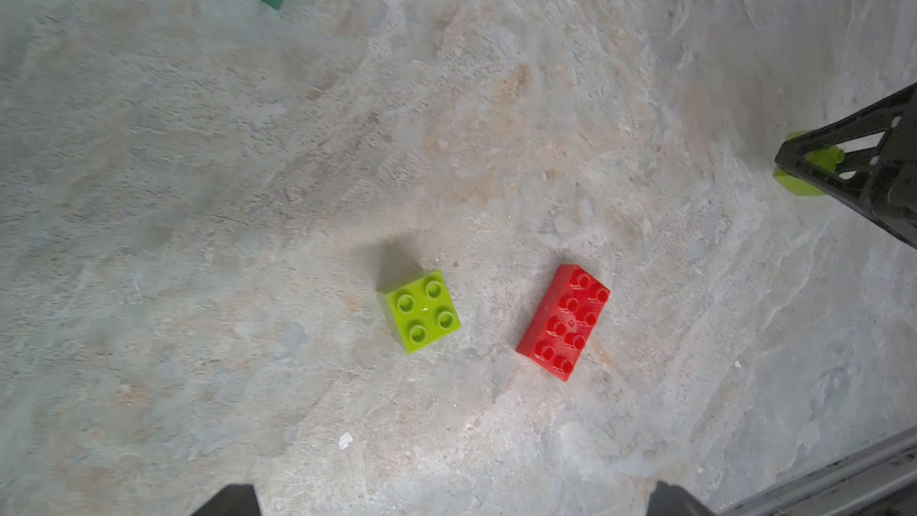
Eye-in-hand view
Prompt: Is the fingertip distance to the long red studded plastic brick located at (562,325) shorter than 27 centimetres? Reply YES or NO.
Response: YES

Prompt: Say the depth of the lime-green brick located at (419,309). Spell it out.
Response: twenty-one centimetres

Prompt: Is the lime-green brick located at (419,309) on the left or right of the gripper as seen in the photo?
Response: left

